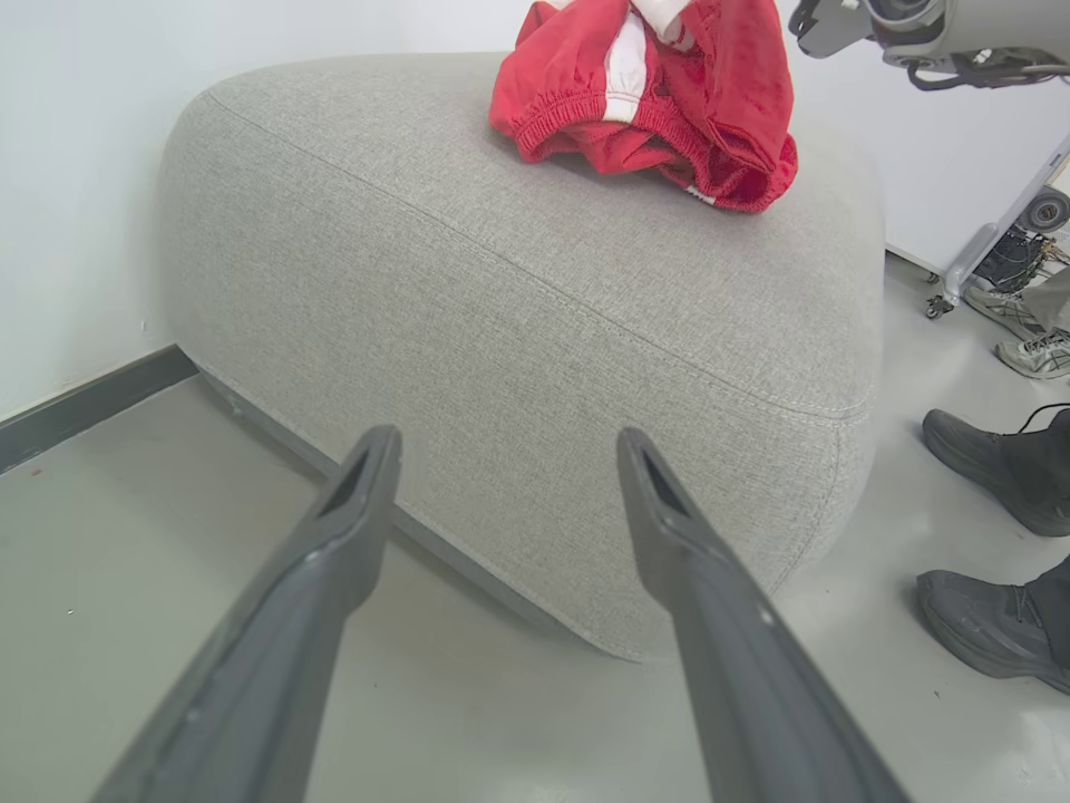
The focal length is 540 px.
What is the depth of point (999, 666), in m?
0.59
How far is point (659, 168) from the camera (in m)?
0.38
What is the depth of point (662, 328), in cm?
30.0
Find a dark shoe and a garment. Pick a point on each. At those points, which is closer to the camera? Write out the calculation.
Dark shoe: pixel (982, 615), depth ≈ 60.3 cm
Garment: pixel (664, 96), depth ≈ 33.7 cm
Compare the depths: 33.7 < 60.3
Answer: garment
